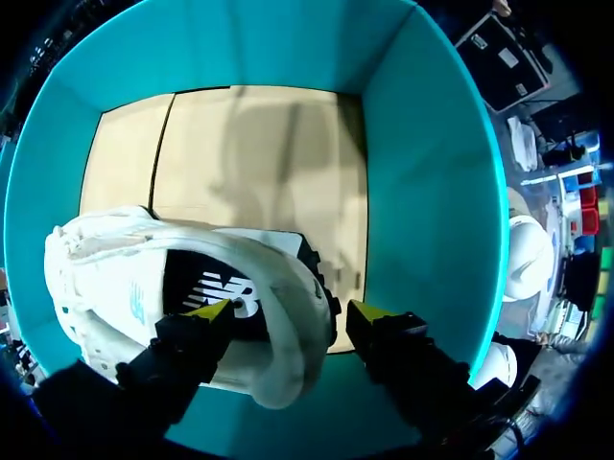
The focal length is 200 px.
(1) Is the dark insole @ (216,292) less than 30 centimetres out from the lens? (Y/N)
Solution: Y.
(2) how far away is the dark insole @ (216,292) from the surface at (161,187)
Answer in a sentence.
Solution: The Euclidean distance from the surface at (161,187) to the dark insole @ (216,292) measures 12.1 centimetres.
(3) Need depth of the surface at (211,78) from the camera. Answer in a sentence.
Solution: From the lens, the surface at (211,78) is about 15.5 centimetres away.
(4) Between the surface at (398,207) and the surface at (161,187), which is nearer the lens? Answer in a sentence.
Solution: Weighing the surface at (161,187) against the surface at (398,207) for camera distance, the nearer is the surface at (398,207).
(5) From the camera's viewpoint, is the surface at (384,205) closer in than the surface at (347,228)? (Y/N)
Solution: Y.
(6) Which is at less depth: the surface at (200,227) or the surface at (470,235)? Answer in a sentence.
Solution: Between the surface at (200,227) and the surface at (470,235), the one closer to the camera is the surface at (470,235).
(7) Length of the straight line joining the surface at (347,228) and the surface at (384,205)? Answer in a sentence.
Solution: The 3D distance between the surface at (347,228) and the surface at (384,205) comes to 4.2 centimetres.
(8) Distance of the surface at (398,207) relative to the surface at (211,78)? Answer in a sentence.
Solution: The distance of the surface at (211,78) from the surface at (398,207) is about 22.0 centimetres.
